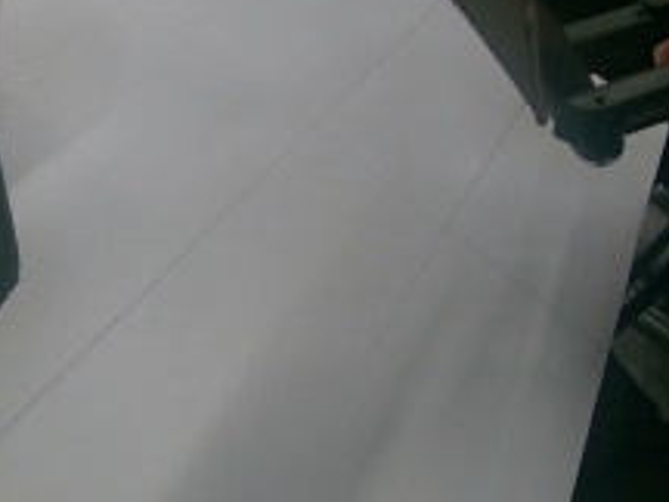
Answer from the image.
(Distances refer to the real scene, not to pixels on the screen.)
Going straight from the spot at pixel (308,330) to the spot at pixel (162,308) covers 6.5 cm.
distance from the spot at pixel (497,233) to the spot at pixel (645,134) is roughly 21.2 cm
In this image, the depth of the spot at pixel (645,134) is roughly 51.9 cm.
